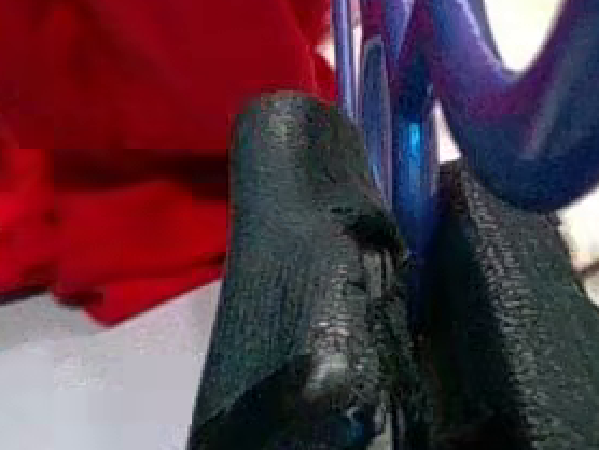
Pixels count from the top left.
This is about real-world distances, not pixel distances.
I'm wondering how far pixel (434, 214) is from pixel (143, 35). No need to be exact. 27 cm
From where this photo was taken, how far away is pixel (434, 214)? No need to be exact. 8 cm
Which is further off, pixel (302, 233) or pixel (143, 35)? pixel (143, 35)
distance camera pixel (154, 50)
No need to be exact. 34 cm
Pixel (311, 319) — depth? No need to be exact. 6 cm
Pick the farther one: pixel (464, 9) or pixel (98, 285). pixel (98, 285)
